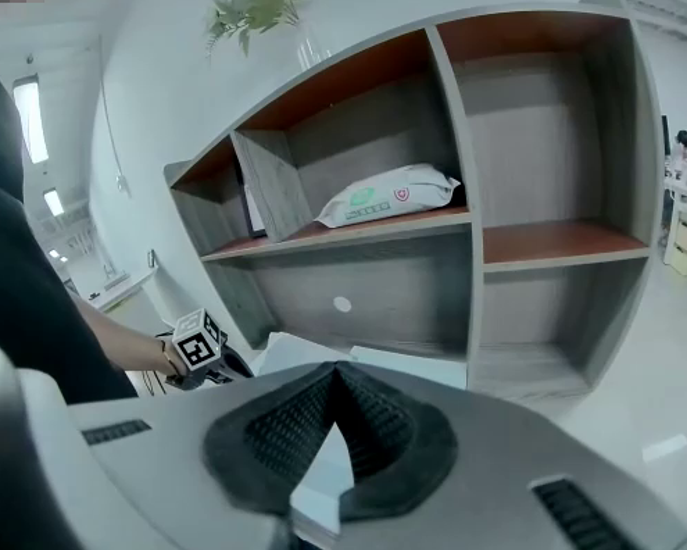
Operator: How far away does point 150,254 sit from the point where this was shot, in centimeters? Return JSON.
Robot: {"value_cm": 96.5}
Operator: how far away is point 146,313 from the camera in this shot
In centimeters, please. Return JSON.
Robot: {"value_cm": 72.1}
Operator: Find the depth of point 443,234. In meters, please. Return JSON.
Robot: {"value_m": 0.350}
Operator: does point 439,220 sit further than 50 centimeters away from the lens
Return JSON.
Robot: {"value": false}
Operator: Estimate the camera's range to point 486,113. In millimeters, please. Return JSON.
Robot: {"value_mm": 225}
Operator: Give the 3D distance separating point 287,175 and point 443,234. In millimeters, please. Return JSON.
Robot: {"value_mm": 314}
